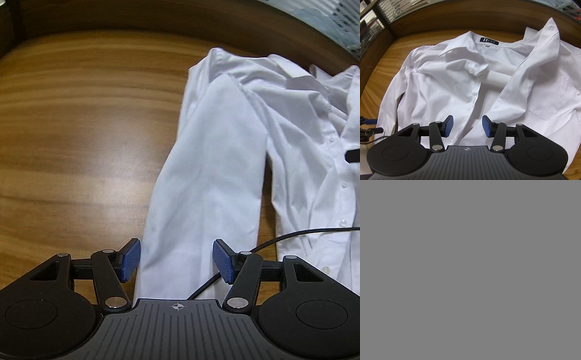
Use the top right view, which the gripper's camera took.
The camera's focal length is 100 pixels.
**what depth is the white paper sheet at (529, 31) at
In cm, please. A rough figure will do. Leave out the unit.**
22

**what depth is the spot at (401, 127) at
In cm, please. A rough figure will do. Leave out the unit.**
20

**what depth is the spot at (536, 56) at
In cm, please. A rough figure will do. Leave out the unit.**
14

**what depth is the spot at (488, 124) at
In cm, please. A rough figure will do. Leave out the unit.**
10

